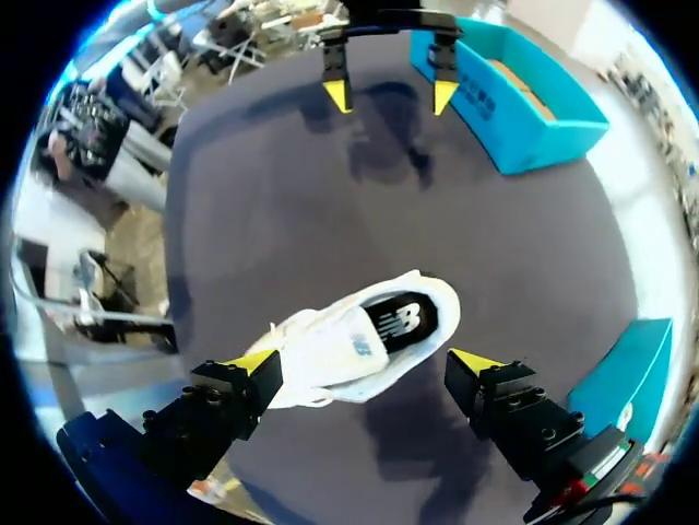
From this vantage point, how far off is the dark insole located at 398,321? ~249 mm
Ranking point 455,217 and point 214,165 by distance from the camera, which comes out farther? point 214,165
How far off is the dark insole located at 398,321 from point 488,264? ~159 mm
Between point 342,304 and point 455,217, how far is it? ~208 mm
